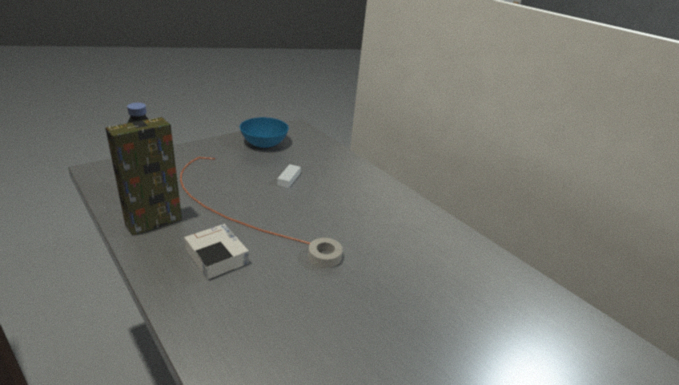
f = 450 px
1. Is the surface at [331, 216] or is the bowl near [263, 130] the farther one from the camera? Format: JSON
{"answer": "bowl near [263, 130]"}
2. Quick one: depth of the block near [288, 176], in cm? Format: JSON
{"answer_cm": 96.9}
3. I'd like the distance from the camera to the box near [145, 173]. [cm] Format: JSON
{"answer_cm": 74.2}
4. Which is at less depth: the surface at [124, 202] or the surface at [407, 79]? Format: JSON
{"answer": "surface at [124, 202]"}
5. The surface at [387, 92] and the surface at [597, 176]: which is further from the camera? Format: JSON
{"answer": "surface at [387, 92]"}
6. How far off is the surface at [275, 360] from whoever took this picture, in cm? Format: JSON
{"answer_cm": 59.3}
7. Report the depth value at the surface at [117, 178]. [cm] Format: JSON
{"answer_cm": 73.9}
